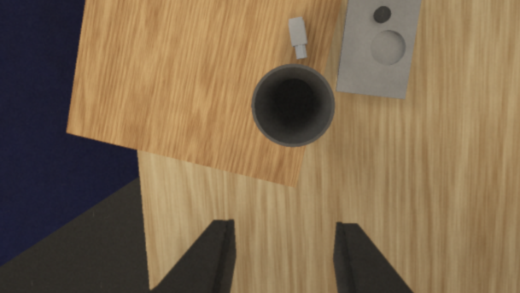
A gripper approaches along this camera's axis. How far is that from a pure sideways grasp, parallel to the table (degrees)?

77 degrees

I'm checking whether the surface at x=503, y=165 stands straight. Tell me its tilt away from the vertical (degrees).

90 degrees

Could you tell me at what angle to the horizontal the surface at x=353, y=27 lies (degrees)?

0 degrees

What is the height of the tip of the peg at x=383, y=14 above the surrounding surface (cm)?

0.9 cm

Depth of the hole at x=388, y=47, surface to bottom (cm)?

1.2 cm

